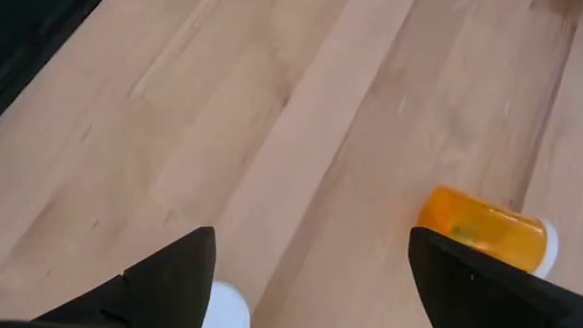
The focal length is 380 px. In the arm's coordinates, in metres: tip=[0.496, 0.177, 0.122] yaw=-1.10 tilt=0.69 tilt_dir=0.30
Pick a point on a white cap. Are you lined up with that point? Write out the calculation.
White cap: at (221, 325)
Where the gripper would land if it went straight down: (270, 270)
Gap right in the image ≈ -0.027 m
Gap up in the image ≈ -0.027 m
Image right, in the arm's axes = (cos(yaw), sin(yaw)) = (cos(-1.10), sin(-1.10)) = (0.454, -0.891)
Image up, in the arm's axes = (-sin(yaw), cos(yaw)) = (0.891, 0.454)
Move = gap right × image right + gap up × image up = -0.027 × (0.454, -0.891) + (-0.027) × (0.891, 0.454) = (-0.036, 0.012) m
Target = tip + move = (0.496, 0.177) + (-0.036, 0.012) = (0.460, 0.189) m
Distance to move = √((-0.036)² + 0.012²) = 0.038 m
Lined up (within 0.02 m)? 0.038 ≥ 0.02, so no
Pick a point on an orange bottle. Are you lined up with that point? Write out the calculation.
Orange bottle: at (486, 231)
Where the gripper would land if it went straight down: (270, 270)
Gap right in the image ≈ 0.127 m
Gap up in the image ≈ 0.023 m
Image right, in the arm's axes = (cos(yaw), sin(yaw)) = (cos(-1.10), sin(-1.10)) = (0.454, -0.891)
Image up, in the arm's axes = (-sin(yaw), cos(yaw)) = (0.891, 0.454)
Move = gap right × image right + gap up × image up = 0.127 × (0.454, -0.891) + 0.023 × (0.891, 0.454) = (0.078, -0.103) m
Target = tip + move = (0.496, 0.177) + (0.078, -0.103) = (0.574, 0.074) m
Distance to move = √(0.078² + (-0.103)²) = 0.129 m
Lined up (within 0.02 m)? 0.129 ≥ 0.02, so no
